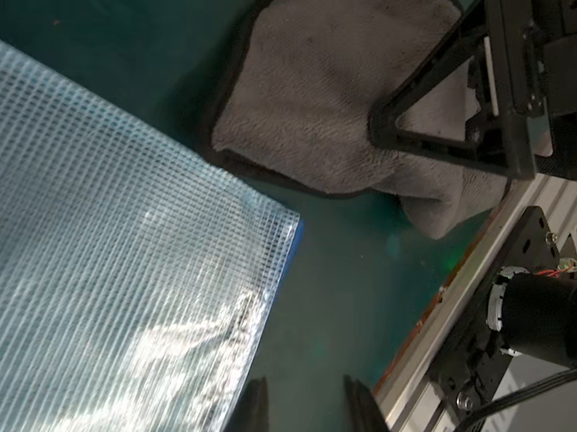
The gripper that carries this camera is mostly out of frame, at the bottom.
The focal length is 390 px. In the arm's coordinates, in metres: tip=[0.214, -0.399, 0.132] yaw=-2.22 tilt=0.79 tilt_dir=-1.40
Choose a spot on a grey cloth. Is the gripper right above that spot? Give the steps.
Grey cloth: pixel (349, 29)
Going straight down, the gripper lands at: (179, 316)
Offset right in the picture ≈ 0.075 m
Offset up in the picture ≈ 0.139 m
Picture right, in the arm's axes = (cos(yaw), sin(yaw)) = (cos(-2.22), sin(-2.22)) = (-0.605, -0.797)
Picture up, in the arm's axes = (-sin(yaw), cos(yaw)) = (0.797, -0.605)
Move = offset right × picture right + offset up × picture up = 0.075 × (-0.605, -0.797) + 0.139 × (0.797, -0.605) = (0.065, -0.144) m
Target = tip + move = (0.214, -0.399) + (0.065, -0.144) = (0.279, -0.543) m
Length of the move = √(0.065² + (-0.144)²) = 0.158 m
Lined up (within 0.02 m)? 0.158 ≥ 0.02, so no
